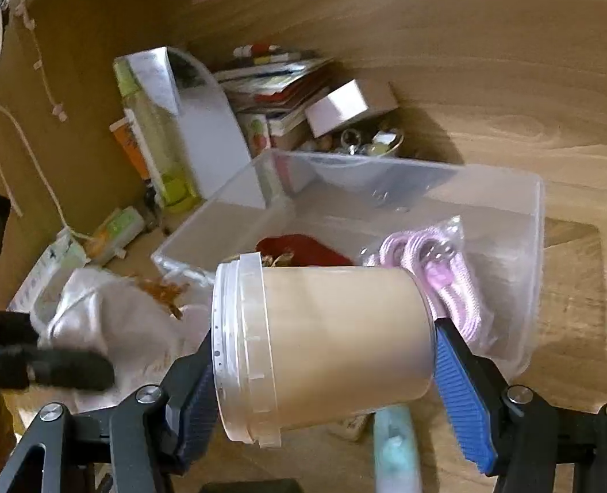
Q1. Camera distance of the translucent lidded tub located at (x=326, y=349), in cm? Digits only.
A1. 9.2

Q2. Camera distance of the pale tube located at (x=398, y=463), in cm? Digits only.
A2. 16.4

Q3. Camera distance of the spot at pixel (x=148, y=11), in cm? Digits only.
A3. 42.6

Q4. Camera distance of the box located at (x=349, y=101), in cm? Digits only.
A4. 32.2

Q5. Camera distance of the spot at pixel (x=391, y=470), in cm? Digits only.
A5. 16.2

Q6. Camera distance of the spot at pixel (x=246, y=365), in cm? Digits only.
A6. 8.8

